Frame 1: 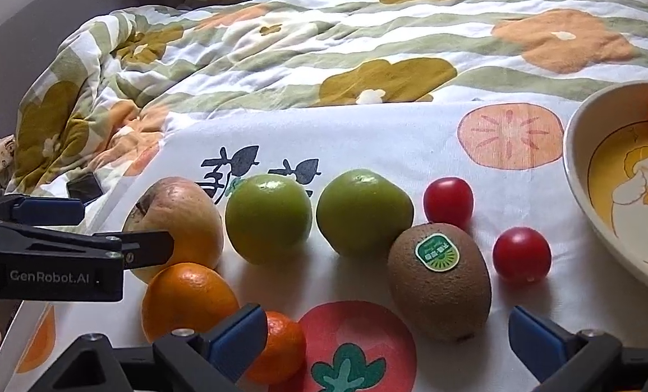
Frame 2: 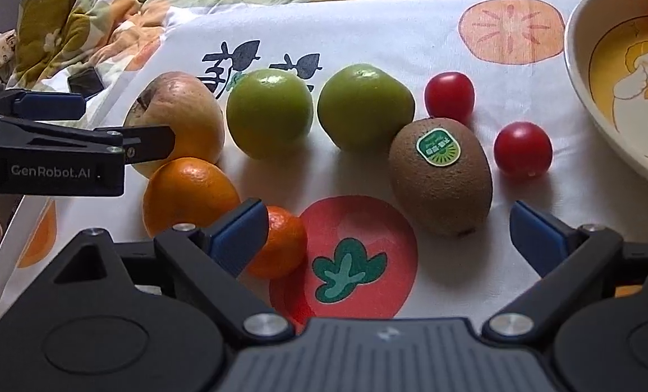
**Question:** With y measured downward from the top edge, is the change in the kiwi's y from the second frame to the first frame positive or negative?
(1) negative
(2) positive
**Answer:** 2

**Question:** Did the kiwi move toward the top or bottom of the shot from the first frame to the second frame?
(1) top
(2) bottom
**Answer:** 1

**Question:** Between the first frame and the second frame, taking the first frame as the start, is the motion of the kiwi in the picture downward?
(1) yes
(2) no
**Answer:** 2

